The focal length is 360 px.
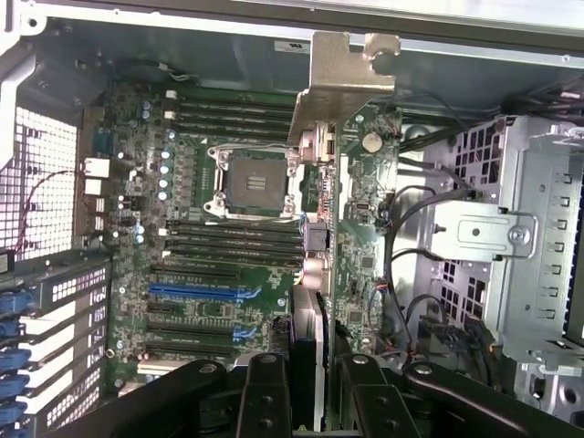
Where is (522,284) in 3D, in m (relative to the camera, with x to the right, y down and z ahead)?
(0.194, 0.051, 0.299)

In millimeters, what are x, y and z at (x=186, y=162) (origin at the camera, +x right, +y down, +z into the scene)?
(-105, -61, 360)

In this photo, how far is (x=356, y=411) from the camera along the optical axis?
8.0 centimetres

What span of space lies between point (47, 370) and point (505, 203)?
391 mm

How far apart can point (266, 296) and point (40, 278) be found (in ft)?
0.649

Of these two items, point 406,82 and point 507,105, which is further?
point 507,105

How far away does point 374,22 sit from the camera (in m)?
0.216

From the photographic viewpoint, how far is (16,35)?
8.41 inches

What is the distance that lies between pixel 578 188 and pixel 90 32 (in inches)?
15.40

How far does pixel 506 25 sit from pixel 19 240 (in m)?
0.356

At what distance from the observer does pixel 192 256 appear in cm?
36.7

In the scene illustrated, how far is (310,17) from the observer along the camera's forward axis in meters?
0.215

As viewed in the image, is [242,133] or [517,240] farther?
[242,133]

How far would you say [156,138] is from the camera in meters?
0.363

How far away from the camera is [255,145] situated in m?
0.364

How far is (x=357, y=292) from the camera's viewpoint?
14.77 inches

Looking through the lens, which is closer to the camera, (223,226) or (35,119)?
(35,119)

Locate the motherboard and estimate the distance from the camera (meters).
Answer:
[365,229], 0.372 meters
